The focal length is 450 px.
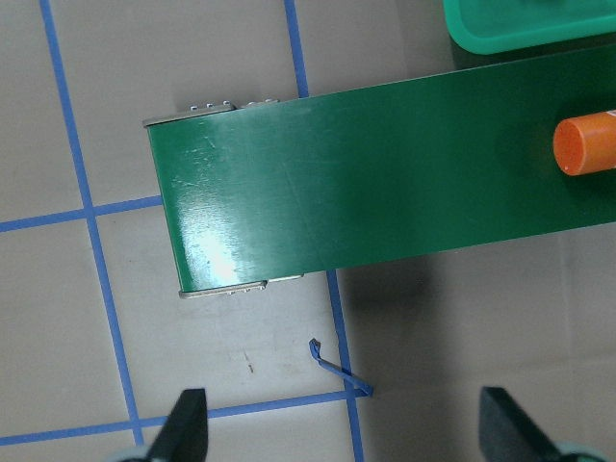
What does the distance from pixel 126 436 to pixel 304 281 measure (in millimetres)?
265

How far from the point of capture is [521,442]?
0.380 feet

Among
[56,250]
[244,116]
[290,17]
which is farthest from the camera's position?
[56,250]

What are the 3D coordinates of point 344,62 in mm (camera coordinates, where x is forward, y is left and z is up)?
(440, -32, 167)

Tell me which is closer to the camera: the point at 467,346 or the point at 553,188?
the point at 553,188

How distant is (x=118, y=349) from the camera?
480mm

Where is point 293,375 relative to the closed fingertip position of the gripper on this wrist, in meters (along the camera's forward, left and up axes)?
(0.320, 0.032, -0.099)

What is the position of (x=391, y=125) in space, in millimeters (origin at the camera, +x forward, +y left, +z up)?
(377, -67, 89)

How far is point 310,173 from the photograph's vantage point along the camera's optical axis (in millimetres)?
382

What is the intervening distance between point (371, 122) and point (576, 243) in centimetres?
25.7

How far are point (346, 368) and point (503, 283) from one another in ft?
0.617

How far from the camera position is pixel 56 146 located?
456 millimetres

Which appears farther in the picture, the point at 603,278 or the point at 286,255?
the point at 603,278

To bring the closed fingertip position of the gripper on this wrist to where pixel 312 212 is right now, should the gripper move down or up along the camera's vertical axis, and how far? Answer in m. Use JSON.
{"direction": "up", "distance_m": 0.074}

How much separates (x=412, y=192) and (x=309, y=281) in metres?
0.150

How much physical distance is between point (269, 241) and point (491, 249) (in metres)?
0.234

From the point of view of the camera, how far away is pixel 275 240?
1.277 feet

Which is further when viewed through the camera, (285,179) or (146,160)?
(146,160)

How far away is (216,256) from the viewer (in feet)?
1.287

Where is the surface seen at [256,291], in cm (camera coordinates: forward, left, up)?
(47.0, 5.9, -6.4)

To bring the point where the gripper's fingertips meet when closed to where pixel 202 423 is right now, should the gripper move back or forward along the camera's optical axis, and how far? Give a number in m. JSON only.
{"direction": "back", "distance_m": 0.022}

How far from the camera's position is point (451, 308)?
0.468 meters

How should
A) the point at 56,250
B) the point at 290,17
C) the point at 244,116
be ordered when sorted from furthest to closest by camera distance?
the point at 56,250 > the point at 290,17 > the point at 244,116

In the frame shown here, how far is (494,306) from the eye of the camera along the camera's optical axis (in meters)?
0.467

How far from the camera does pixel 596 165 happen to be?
0.346 meters

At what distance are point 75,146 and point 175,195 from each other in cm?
15.1

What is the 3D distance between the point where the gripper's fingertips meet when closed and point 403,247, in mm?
240
